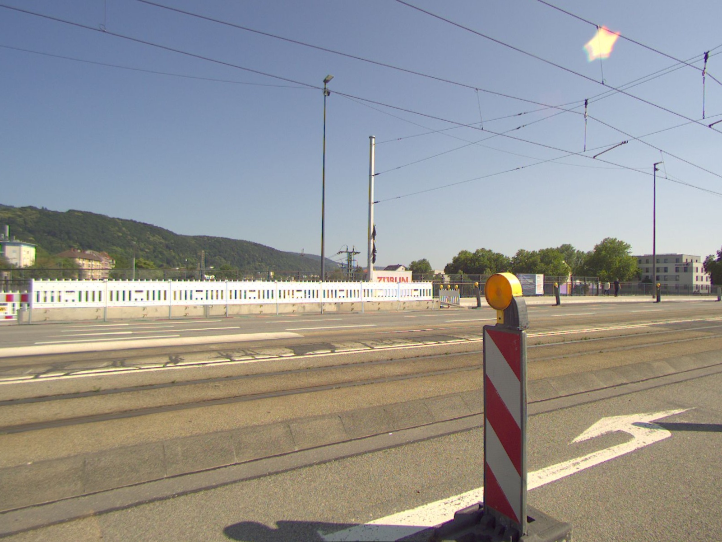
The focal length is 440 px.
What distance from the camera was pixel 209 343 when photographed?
8367 millimetres

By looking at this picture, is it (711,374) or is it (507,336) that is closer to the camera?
(711,374)

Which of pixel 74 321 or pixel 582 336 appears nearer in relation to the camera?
pixel 582 336

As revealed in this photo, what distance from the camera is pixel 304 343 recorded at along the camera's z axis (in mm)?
8199

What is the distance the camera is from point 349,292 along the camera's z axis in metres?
21.6

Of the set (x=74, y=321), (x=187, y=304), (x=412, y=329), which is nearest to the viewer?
(x=412, y=329)

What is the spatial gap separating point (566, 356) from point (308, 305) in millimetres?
14548

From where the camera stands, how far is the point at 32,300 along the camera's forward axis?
50.5 ft

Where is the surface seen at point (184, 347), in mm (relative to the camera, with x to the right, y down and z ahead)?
(-3091, 1286, 7837)

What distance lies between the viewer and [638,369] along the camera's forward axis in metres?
6.66

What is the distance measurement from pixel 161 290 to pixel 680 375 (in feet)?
54.4

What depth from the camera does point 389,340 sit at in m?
8.56

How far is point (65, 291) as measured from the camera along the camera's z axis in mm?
15887

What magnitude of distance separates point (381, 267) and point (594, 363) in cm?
2542

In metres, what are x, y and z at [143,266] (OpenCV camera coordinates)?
(-11.91, -0.23, 24.55)

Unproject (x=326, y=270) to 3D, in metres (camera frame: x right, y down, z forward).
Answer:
(-2.33, -0.03, 30.11)

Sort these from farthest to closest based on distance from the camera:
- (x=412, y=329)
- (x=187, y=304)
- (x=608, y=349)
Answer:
(x=187, y=304), (x=412, y=329), (x=608, y=349)

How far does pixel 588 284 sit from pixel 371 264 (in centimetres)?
2811

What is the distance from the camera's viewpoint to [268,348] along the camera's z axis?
774cm

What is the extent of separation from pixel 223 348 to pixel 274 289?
12.1 m

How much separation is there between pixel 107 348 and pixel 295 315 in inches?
386

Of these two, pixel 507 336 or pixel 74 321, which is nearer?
pixel 507 336

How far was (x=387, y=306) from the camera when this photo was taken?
74.3 ft
